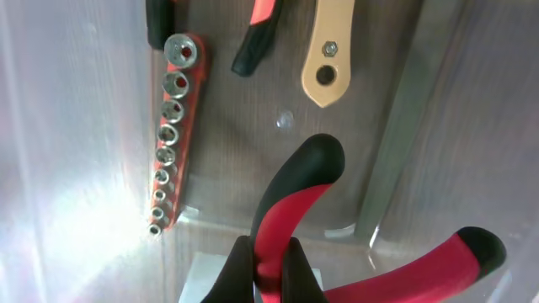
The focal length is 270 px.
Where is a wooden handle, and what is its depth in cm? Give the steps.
Position in the image: (326, 67)
Endpoints: (309, 52), (350, 54)
Size in pixels = sqrt((350 - 309)**2 + (54 - 52)**2) = 41 px
Actual size ~ 2.1 cm
Depth = focal length * actual size / size in pixels = 270 * 2.1 / 41 = 13.8 cm
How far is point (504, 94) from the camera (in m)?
0.158
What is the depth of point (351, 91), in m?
0.158
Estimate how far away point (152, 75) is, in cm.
15.7
